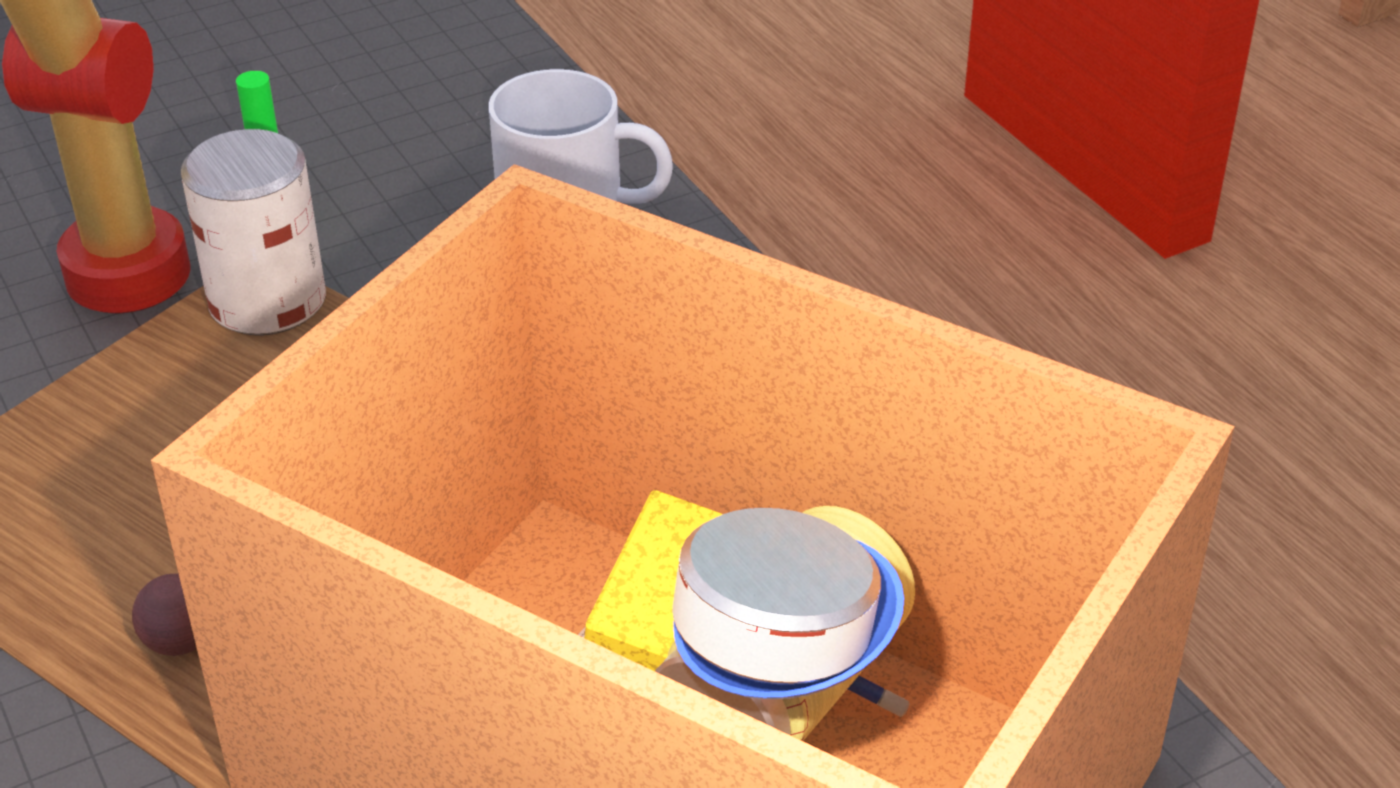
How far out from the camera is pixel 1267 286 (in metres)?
2.418

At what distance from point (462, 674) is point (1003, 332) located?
5.309ft

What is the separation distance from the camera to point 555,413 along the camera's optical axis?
1091 mm

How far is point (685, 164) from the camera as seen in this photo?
103.13 inches

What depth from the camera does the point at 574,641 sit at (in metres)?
0.769

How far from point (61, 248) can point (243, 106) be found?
157 mm

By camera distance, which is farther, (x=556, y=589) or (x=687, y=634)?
(x=556, y=589)

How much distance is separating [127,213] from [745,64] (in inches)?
64.83

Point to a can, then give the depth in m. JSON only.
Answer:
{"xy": [775, 596], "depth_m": 0.818}

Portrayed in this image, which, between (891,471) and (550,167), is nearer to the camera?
(891,471)

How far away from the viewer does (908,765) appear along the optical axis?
3.271 ft

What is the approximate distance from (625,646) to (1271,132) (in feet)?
6.409

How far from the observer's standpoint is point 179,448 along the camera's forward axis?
2.799 feet

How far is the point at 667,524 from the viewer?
0.993 meters

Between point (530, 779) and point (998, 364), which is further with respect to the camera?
point (998, 364)

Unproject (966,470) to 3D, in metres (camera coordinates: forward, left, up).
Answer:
(0.946, -0.125, -0.036)

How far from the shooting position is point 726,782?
750 millimetres

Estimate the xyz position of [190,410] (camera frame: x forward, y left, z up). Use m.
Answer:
(1.207, 0.306, -0.010)
